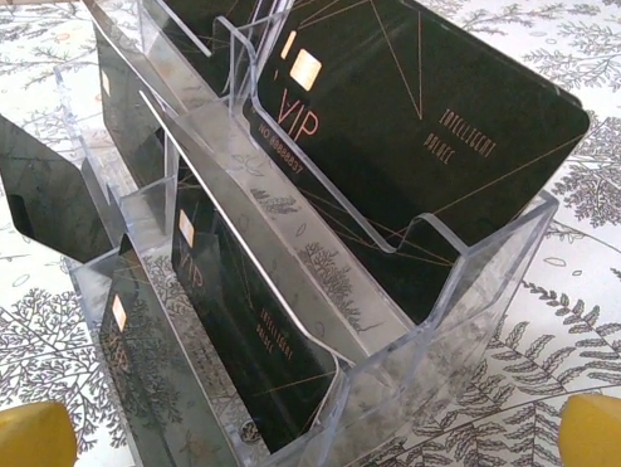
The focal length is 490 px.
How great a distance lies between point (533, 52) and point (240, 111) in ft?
0.798

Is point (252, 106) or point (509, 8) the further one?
point (509, 8)

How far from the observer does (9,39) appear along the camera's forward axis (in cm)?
34.3

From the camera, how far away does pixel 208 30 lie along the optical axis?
0.172 meters

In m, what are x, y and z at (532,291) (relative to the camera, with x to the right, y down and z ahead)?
(0.089, 0.023, 0.196)

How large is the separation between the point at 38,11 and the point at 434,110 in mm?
379

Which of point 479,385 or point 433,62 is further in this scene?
point 479,385

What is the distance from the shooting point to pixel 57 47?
0.335 m

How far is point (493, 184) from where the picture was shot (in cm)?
9.8

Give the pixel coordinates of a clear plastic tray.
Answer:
(497, 261)

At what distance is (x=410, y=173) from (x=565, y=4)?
1.079ft

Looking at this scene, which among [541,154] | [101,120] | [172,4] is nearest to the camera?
[541,154]

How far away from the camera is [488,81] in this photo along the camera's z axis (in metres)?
0.099

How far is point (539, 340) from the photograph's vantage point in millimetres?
182

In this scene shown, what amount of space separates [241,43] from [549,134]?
9.5cm

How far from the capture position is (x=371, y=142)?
0.118 meters

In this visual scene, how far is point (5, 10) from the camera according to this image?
0.373m

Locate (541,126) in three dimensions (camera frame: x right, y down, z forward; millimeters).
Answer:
(44, -20, 92)
